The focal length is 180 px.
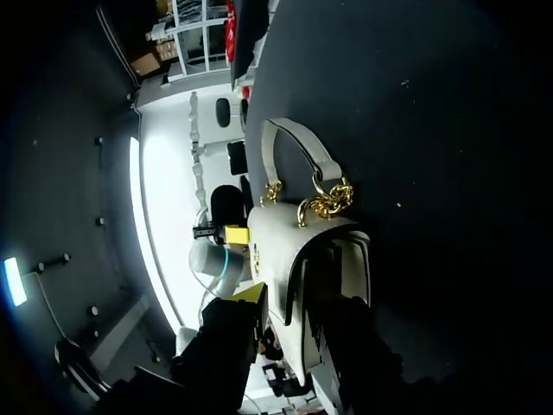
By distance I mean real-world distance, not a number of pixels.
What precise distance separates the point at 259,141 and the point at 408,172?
0.334 m

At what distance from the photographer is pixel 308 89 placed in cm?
12.4

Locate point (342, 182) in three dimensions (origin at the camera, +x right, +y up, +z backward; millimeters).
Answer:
(36, 20, -111)

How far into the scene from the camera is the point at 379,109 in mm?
68

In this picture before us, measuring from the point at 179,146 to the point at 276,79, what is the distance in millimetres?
3036

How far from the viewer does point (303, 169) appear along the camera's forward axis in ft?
0.564

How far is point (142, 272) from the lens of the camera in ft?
7.132

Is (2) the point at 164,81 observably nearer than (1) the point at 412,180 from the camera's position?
No

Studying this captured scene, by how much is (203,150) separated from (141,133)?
179.7cm

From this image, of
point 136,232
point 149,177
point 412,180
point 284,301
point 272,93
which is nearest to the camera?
point 412,180

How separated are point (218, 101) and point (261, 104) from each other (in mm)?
1469

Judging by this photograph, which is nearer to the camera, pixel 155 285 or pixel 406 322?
pixel 406 322

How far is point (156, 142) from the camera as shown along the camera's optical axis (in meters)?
2.350

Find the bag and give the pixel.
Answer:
(294,243)

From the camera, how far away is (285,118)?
16.2 cm

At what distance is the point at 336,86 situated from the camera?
92 mm

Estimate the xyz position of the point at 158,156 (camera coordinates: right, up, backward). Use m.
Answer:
(-2.129, 0.972, -2.388)

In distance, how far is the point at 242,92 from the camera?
108.25 inches
